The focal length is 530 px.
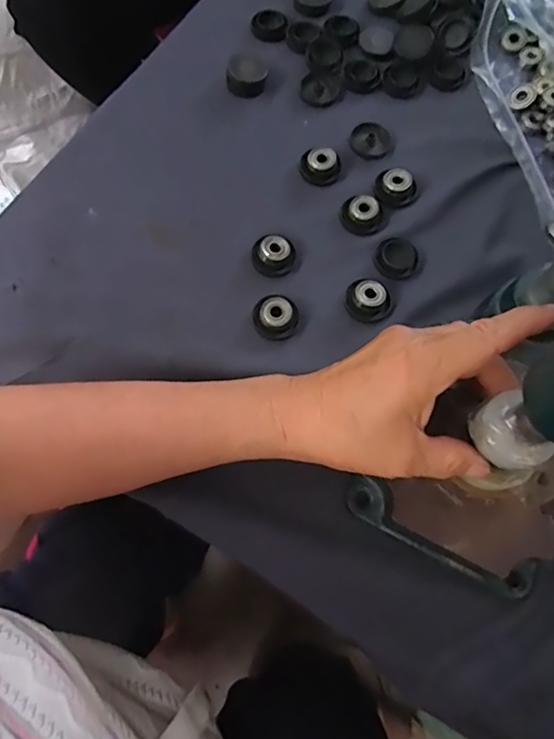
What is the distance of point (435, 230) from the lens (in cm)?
41.3

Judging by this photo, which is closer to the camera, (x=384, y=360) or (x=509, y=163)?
(x=384, y=360)

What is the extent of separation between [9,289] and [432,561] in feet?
1.087

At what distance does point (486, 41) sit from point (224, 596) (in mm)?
702

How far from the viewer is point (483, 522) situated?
1.023ft

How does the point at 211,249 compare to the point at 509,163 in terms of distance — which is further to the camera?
the point at 509,163

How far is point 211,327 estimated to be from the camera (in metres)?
0.370

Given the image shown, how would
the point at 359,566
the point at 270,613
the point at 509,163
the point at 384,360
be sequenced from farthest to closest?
the point at 270,613 > the point at 509,163 > the point at 359,566 > the point at 384,360

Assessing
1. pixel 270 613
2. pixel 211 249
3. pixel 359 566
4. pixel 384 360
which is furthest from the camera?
pixel 270 613

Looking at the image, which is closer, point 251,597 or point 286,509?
point 286,509

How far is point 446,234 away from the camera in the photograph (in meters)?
0.412

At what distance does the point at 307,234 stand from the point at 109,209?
152mm

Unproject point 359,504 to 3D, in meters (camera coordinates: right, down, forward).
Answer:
(0.051, 0.084, 0.337)

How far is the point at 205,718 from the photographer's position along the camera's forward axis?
1.137 ft

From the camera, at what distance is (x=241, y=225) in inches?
15.98

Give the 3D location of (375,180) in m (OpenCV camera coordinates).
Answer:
(0.078, -0.149, 0.425)

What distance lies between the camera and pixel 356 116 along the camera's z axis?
45.0 centimetres

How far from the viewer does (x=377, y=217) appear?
406 mm

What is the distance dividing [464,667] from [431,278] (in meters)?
0.250

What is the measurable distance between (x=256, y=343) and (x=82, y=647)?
0.785 ft

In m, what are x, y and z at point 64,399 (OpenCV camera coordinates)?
(-0.117, 0.017, 0.290)

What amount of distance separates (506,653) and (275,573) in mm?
136

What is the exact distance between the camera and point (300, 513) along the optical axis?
33.8 centimetres
